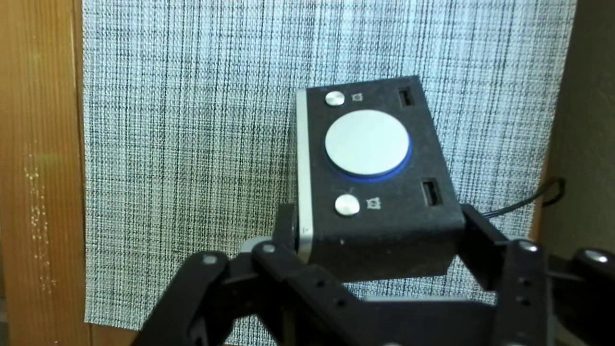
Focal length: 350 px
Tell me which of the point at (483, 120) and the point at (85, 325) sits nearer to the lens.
The point at (483, 120)
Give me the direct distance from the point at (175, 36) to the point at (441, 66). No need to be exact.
Approximately 18 cm
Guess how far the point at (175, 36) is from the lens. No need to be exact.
Approximately 25 cm
